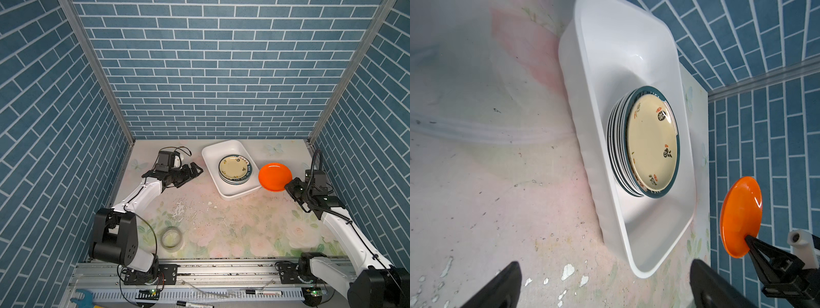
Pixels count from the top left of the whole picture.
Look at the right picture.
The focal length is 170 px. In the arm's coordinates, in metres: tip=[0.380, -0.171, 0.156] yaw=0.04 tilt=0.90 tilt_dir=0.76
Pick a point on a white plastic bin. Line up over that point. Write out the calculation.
White plastic bin: at (605, 45)
Where the gripper would land: (514, 223)
Offset right in the image ≈ 0.122 m
Offset up in the image ≈ 0.255 m
Image right, in the arm's axes = (cos(yaw), sin(yaw)) = (cos(0.04), sin(0.04)) = (0.999, 0.040)
Image up, in the arm's axes = (-sin(yaw), cos(yaw)) = (-0.040, 0.999)
Move = offset right × image right + offset up × image up = 0.122 × (0.999, 0.040) + 0.255 × (-0.040, 0.999) = (0.112, 0.260) m
Goal = tip + move = (0.380, -0.171) + (0.112, 0.260) = (0.492, 0.089) m
Distance to move = √(0.112² + 0.260²) = 0.283 m
Lined up before the move (within 0.02 m)? 0.283 ≥ 0.02, so no
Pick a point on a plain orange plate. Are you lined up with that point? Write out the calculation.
Plain orange plate: at (741, 216)
Where the gripper would land: (514, 223)
Offset right in the image ≈ 0.384 m
Offset up in the image ≈ -0.020 m (as if seen from straight overhead; perspective puts the point's pixel above the landing spot)
Image right, in the arm's axes = (cos(yaw), sin(yaw)) = (cos(0.04), sin(0.04)) = (0.999, 0.040)
Image up, in the arm's axes = (-sin(yaw), cos(yaw)) = (-0.040, 0.999)
Move = offset right × image right + offset up × image up = 0.384 × (0.999, 0.040) + (-0.020) × (-0.040, 0.999) = (0.384, -0.005) m
Goal = tip + move = (0.380, -0.171) + (0.384, -0.005) = (0.764, -0.176) m
Distance to move = √(0.384² + (-0.005)²) = 0.384 m
Lined up (within 0.02 m)? 0.384 ≥ 0.02, so no
